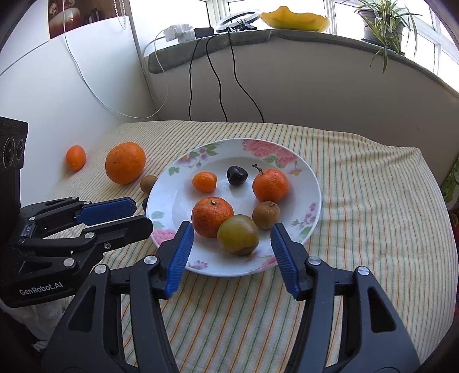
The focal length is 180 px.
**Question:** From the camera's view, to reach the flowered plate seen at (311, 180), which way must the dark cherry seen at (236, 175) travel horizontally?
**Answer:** Right.

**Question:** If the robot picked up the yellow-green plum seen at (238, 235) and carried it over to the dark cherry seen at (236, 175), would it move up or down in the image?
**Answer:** Up.

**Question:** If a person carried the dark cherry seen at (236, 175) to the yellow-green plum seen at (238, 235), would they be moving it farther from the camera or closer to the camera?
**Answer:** Closer.

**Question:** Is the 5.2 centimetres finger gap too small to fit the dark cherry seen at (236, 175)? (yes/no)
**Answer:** No.

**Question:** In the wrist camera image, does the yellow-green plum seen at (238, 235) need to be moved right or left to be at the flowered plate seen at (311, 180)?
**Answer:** Right.

